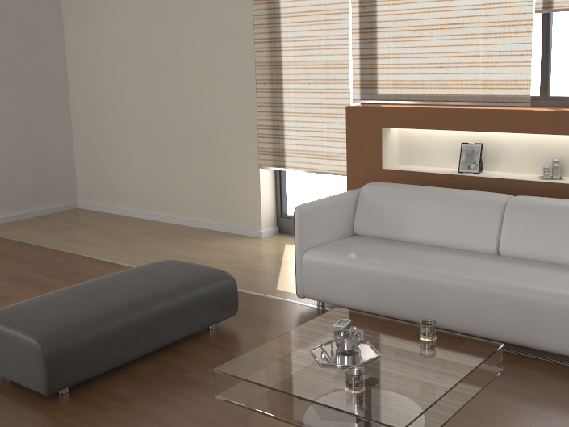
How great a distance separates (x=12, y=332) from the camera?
3490 mm

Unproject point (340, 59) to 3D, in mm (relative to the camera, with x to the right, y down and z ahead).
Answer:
(438, -1211, 5572)

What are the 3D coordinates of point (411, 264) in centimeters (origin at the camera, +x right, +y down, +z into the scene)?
(73, 29, 410)

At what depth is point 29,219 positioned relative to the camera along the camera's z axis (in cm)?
757

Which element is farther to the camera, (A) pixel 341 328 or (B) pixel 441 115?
(B) pixel 441 115

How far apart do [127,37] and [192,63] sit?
0.94m

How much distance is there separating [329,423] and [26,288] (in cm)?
327

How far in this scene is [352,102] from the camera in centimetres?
589

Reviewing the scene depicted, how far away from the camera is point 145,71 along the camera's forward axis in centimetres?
705

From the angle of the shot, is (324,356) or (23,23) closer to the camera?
(324,356)

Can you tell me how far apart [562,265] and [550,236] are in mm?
178

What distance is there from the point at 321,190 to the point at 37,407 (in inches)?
133

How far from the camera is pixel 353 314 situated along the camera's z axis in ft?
11.7

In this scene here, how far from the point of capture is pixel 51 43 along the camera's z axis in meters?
7.65

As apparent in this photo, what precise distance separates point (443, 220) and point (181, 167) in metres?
3.22

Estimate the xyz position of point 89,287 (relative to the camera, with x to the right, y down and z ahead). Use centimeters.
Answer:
(-107, 41, 402)

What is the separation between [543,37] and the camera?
477cm

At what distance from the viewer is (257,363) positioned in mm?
3050

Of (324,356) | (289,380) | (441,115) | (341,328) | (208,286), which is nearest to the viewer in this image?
(289,380)

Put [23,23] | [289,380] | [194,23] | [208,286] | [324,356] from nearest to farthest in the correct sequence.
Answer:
[289,380] < [324,356] < [208,286] < [194,23] < [23,23]

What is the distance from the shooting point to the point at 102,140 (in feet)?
25.2

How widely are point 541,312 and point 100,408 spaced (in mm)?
2186

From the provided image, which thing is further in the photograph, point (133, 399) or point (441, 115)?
point (441, 115)
